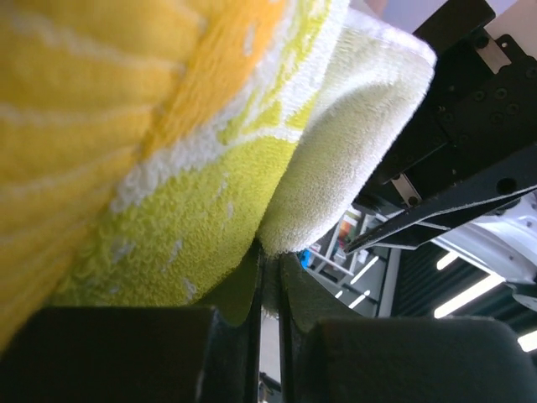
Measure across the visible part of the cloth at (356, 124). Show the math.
True size ≈ 8.0 cm
Edges: (306, 246), (396, 29)
Size in the image = √((396 − 306)² + (246 − 29)²) = 235 px
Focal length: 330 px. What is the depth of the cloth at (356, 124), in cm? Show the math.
Depth = focal length × true size / size in the image = 330 × 8.0 / 235 = 11.2 cm
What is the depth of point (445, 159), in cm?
20.1
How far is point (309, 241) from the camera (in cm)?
12.8
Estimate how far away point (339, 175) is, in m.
0.117
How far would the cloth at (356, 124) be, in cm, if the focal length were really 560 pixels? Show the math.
Depth = focal length × true size / size in the image = 560 × 8.0 / 235 = 19.1 cm
